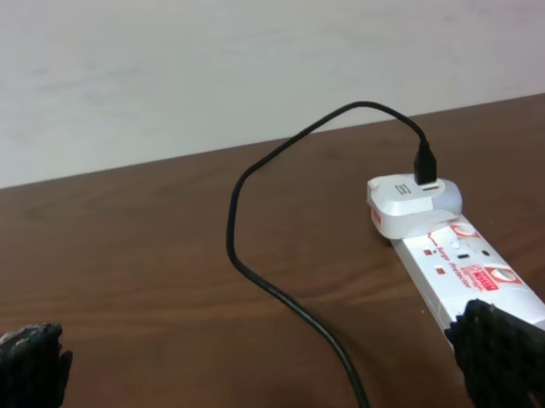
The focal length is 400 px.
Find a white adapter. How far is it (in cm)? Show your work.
Location: (413, 207)
Edge pixels: (372, 209), (461, 198)
Size in pixels = sqrt((461 - 372)^2 + (209 - 198)^2) = 90 px
Physical size ≈ 7.0 cm
Distance = focal length * physical size / size in pixels = 400 * 7.0 / 90 = 31.1 cm
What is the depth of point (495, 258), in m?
0.294
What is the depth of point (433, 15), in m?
0.527
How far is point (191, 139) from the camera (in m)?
0.614
